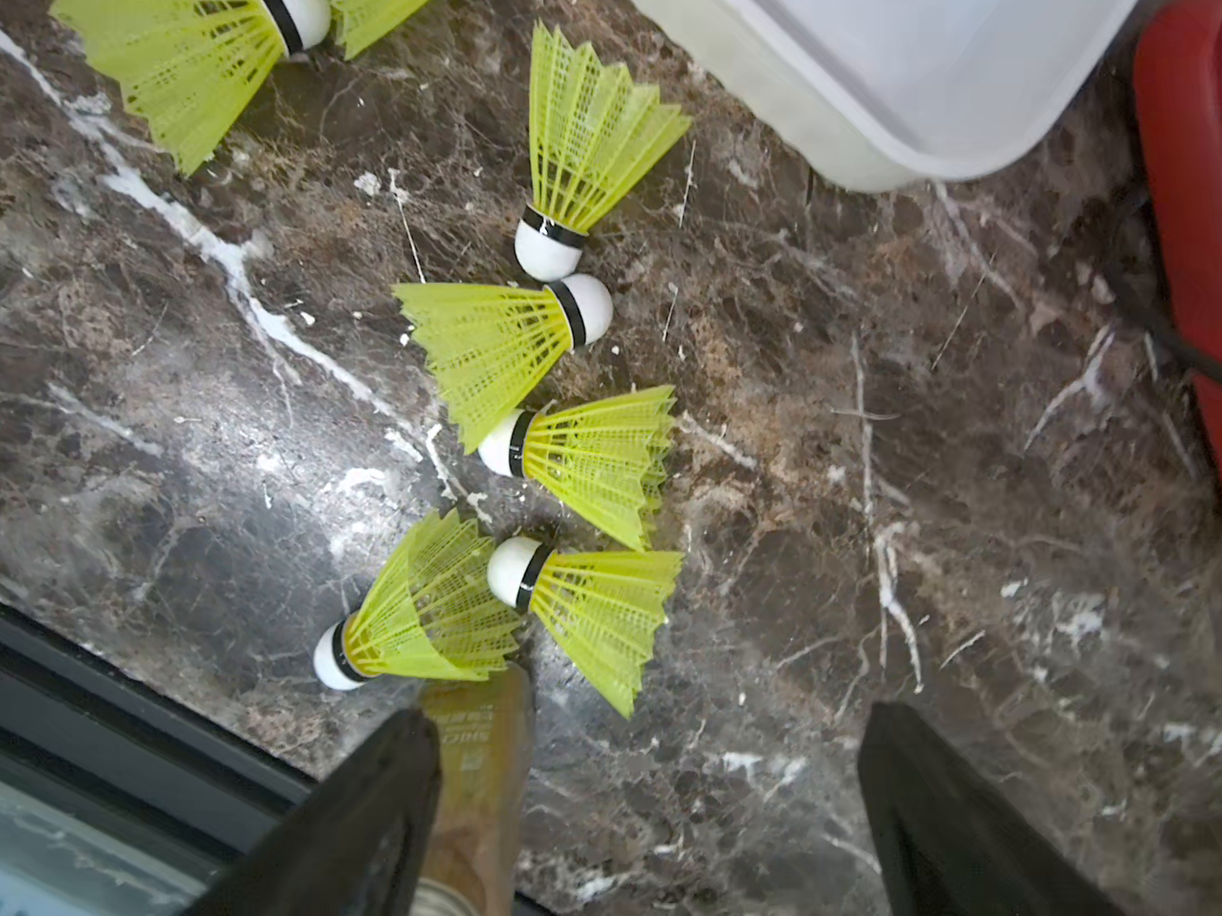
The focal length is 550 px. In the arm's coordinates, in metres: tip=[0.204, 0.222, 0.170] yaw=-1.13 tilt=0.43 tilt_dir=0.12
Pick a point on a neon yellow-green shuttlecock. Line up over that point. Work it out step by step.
Neon yellow-green shuttlecock: pixel (601, 126)
Going straight down, the gripper lands at: (610, 537)
Offset right in the image ≈ -0.004 m
Offset up in the image ≈ 0.138 m
Image right, in the arm's axes = (cos(yaw), sin(yaw)) = (cos(-1.13), sin(-1.13)) = (0.427, -0.904)
Image up, in the arm's axes = (-sin(yaw), cos(yaw)) = (0.904, 0.427)
Move = offset right × image right + offset up × image up = -0.004 × (0.427, -0.904) + 0.138 × (0.904, 0.427) = (0.123, 0.063) m
New position = tip + move = (0.204, 0.222) + (0.123, 0.063) = (0.327, 0.285) m
Distance to move = √(0.123² + 0.063²) = 0.138 m
Lined up before the move (within 0.02 m)? 0.138 ≥ 0.02, so no
